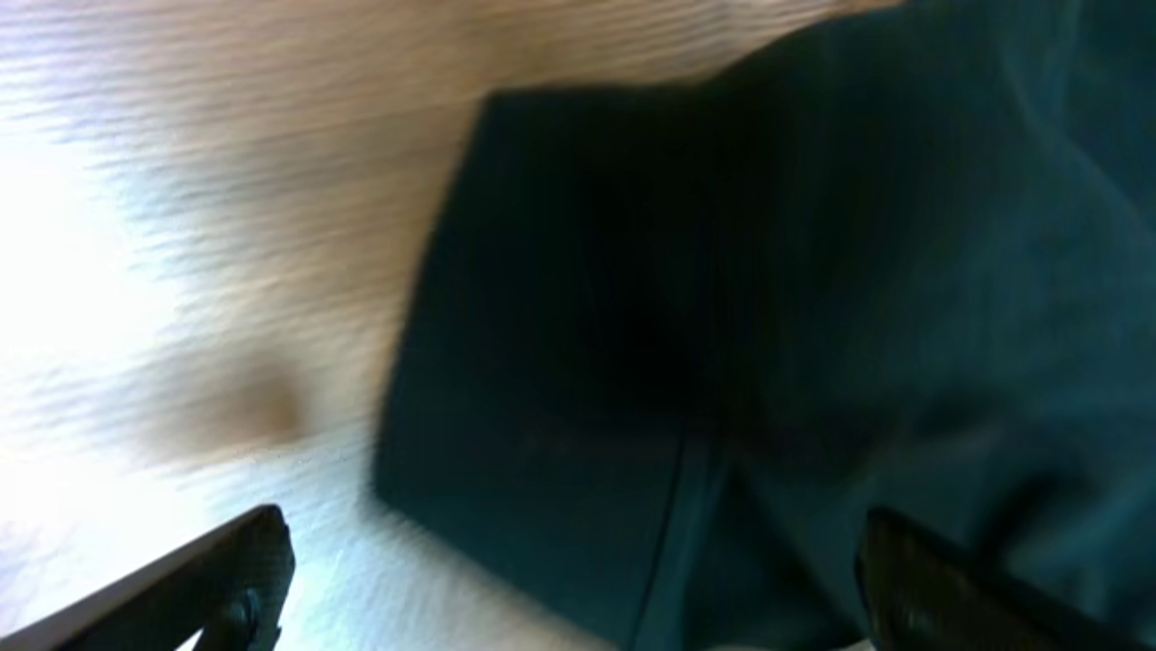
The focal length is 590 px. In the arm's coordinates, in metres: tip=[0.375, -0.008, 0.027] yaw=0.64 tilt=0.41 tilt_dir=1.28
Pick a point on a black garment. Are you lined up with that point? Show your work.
Black garment: pixel (784, 315)
Where the gripper would land: (515, 439)
Offset right in the picture ≈ 0.069 m
Offset up in the picture ≈ 0.025 m
Picture right, in the arm's axes = (cos(yaw), sin(yaw)) = (cos(0.64), sin(0.64)) = (0.802, 0.597)
Picture up, in the arm's axes = (-sin(yaw), cos(yaw)) = (-0.597, 0.802)
Move = offset right × picture right + offset up × picture up = 0.069 × (0.802, 0.597) + 0.025 × (-0.597, 0.802) = (0.040, 0.061) m
Goal = tip + move = (0.375, -0.008) + (0.040, 0.061) = (0.415, 0.053) m
Distance to move = √(0.040² + 0.061²) = 0.073 m
Lined up (within 0.02 m)? 0.073 ≥ 0.02, so no
